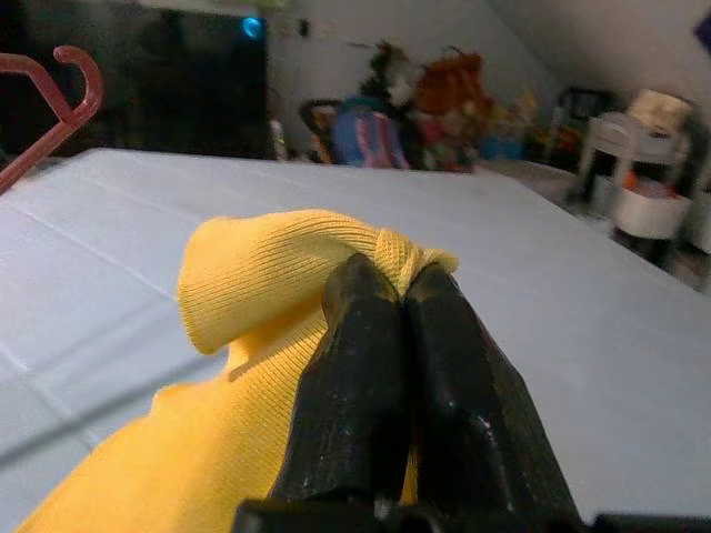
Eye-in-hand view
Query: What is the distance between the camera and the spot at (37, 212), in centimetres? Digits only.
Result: 54.3
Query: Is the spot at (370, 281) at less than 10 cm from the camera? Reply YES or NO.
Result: YES
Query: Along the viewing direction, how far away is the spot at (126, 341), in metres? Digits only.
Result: 0.316
